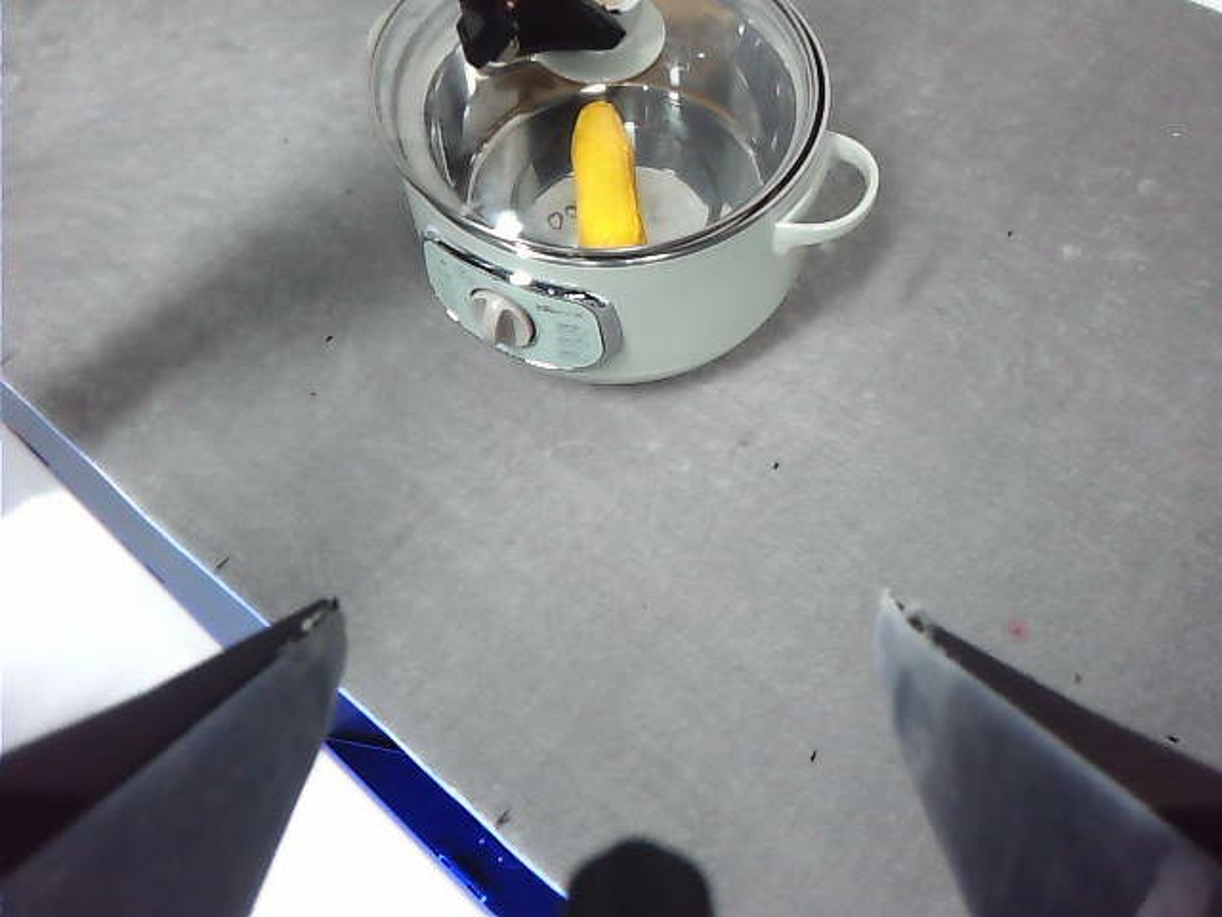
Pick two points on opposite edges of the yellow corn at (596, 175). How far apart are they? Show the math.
True size ≈ 3.7 cm
Endpoints: (573, 178), (634, 172)
Apparent size = √((634 − 573)² + (178 − 172)²) = 61 px
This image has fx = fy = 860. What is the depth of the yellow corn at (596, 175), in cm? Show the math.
Depth = focal length × true size ÷ apparent size = 860 × 3.7 ÷ 61 = 52.2 cm
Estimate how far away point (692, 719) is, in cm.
45.8
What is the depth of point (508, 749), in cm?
45.4
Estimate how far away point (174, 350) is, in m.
0.56
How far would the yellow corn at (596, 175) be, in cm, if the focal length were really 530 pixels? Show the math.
Depth = focal length × true size ÷ apparent size = 530 × 3.7 ÷ 61 = 32.1 cm
